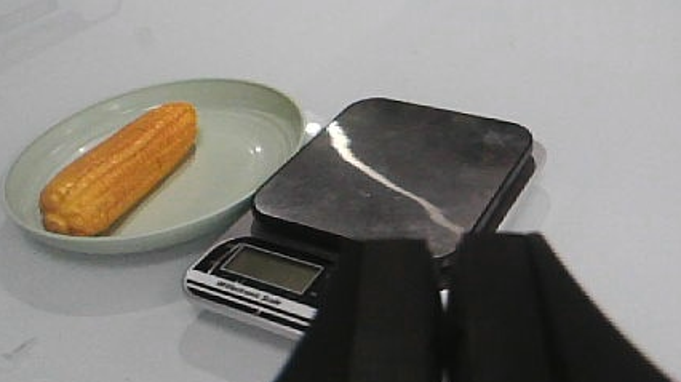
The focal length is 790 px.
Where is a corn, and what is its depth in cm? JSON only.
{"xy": [104, 183], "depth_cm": 48.8}
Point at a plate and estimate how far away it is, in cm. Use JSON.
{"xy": [250, 123], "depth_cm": 59.7}
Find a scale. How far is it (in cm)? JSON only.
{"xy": [395, 170], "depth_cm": 47.7}
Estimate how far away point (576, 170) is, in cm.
53.1
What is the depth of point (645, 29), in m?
0.72
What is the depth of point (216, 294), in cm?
41.6
